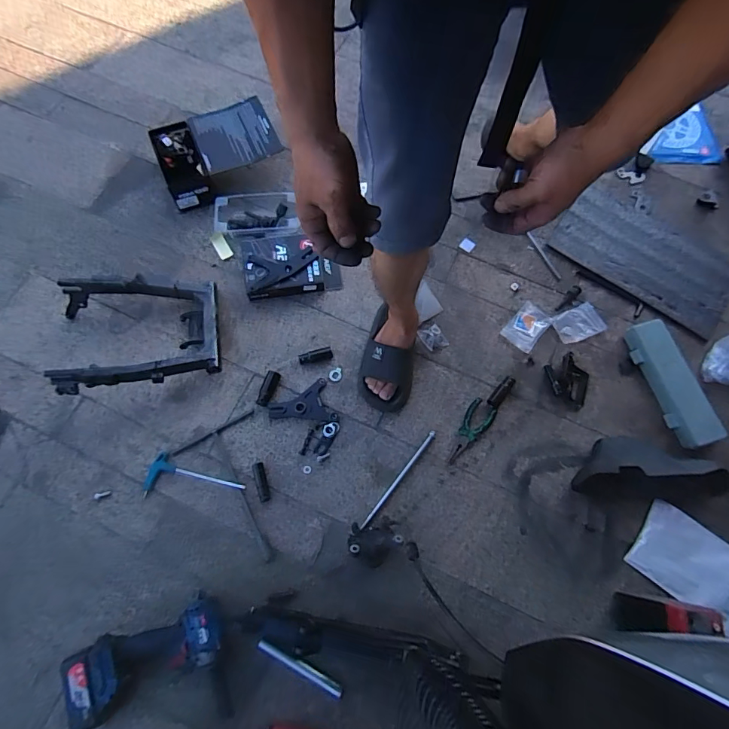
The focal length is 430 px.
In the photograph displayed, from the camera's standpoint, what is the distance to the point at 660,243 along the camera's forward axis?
1089mm

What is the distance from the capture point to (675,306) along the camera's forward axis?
1.015 meters

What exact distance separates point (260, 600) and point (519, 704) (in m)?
0.564

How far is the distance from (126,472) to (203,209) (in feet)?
2.086

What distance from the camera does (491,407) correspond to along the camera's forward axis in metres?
0.920

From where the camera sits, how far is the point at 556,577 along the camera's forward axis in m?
0.819

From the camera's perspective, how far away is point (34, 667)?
734mm

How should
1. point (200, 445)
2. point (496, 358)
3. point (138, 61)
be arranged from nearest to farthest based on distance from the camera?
point (200, 445), point (496, 358), point (138, 61)

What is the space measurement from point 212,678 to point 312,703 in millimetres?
177

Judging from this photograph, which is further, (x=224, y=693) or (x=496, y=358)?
(x=496, y=358)

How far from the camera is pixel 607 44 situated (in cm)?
53.0

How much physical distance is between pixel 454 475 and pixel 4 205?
1.208 metres

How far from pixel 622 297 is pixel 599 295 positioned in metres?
0.053

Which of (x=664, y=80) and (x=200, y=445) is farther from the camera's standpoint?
(x=200, y=445)

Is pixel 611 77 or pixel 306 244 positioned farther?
pixel 306 244

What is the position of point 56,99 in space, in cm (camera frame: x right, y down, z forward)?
(-82.5, -71.3, 116.0)

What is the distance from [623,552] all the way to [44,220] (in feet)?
4.793

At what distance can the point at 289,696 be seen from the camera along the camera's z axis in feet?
2.410

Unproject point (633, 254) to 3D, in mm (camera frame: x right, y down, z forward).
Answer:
(671, -273, 1068)

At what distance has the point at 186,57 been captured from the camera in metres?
1.234

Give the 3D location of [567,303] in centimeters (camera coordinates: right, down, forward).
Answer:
(48.2, -14.6, 101.8)

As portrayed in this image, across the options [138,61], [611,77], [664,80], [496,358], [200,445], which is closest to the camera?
[664,80]

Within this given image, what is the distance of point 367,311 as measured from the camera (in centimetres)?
99.4
